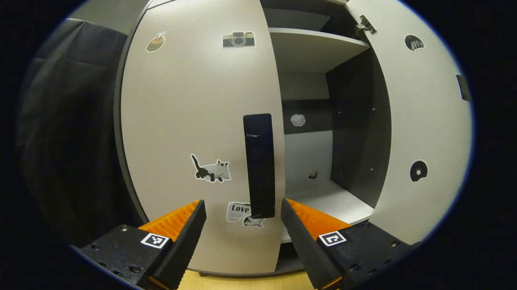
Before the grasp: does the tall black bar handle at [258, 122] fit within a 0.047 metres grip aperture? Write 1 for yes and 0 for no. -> 1
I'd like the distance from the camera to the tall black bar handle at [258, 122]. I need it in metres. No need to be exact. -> Maybe 0.16 metres.
